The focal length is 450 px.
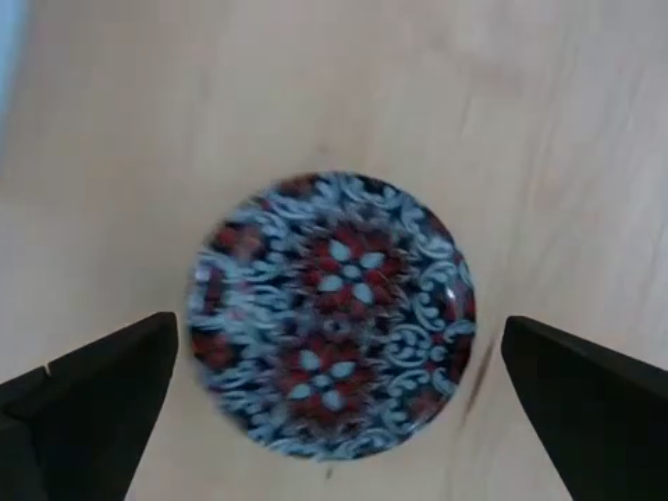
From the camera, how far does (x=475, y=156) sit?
141mm

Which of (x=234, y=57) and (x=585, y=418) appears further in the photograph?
(x=234, y=57)

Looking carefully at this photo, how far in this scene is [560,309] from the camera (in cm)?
14.4

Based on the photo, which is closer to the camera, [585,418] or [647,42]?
[585,418]

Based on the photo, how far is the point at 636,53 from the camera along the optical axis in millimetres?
147

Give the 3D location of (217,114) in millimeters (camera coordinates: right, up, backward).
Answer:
(-35, 41, -133)

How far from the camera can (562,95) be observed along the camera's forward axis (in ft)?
0.473

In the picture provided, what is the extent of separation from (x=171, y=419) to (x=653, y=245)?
158 millimetres

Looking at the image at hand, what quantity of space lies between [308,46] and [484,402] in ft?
0.399

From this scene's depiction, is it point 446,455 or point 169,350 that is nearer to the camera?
point 169,350

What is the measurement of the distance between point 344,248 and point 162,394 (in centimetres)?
5.1

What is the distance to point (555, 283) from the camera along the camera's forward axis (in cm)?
14.4

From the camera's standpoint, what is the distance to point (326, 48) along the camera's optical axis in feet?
0.448

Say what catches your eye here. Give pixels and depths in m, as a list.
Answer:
- red-patterned round tin (329,313): 0.095 m

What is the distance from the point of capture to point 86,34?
129 millimetres

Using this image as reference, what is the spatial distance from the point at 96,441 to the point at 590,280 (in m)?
0.142

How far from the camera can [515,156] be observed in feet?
0.468

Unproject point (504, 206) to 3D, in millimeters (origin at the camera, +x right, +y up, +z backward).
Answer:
(52, 13, -142)
